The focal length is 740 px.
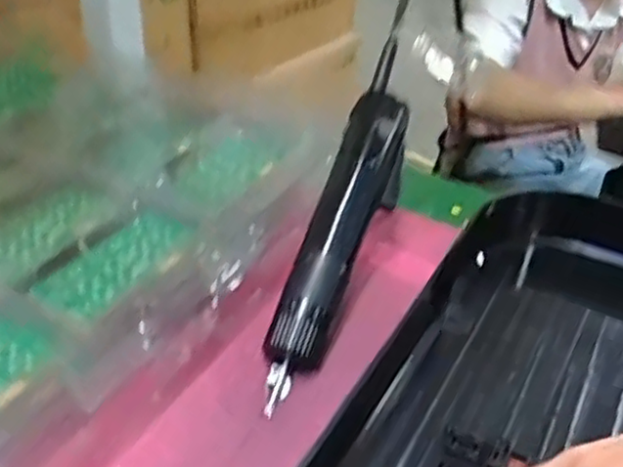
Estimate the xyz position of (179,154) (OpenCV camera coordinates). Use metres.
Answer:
(-0.093, -0.056, 0.526)

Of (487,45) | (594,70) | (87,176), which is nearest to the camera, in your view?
(87,176)

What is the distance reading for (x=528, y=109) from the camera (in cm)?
104.5

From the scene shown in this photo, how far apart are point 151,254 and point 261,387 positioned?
0.098 metres

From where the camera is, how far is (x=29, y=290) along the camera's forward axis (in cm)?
39.4

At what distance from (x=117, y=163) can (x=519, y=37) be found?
813mm

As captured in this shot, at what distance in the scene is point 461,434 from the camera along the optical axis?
37.3 centimetres

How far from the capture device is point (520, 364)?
1.396ft

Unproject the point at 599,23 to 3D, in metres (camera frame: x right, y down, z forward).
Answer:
(0.464, -0.338, 1.187)

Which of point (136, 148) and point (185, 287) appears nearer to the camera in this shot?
point (185, 287)

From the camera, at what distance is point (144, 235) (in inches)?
17.14

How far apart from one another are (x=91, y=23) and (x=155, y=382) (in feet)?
1.353

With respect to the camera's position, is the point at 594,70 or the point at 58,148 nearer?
the point at 58,148

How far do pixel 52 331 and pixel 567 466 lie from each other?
0.250 m

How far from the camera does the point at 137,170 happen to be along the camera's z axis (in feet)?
1.619

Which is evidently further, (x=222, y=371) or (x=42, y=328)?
(x=222, y=371)

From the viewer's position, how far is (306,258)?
0.431 m

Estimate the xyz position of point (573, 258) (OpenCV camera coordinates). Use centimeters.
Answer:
(18.3, 1.7, 51.1)

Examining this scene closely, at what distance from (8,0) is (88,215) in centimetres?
73.3

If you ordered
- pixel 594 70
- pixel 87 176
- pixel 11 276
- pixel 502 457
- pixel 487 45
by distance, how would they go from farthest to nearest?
pixel 594 70 > pixel 487 45 > pixel 87 176 > pixel 11 276 > pixel 502 457

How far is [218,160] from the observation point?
1.671ft

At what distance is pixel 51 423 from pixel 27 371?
1.07 inches

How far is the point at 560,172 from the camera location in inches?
52.83
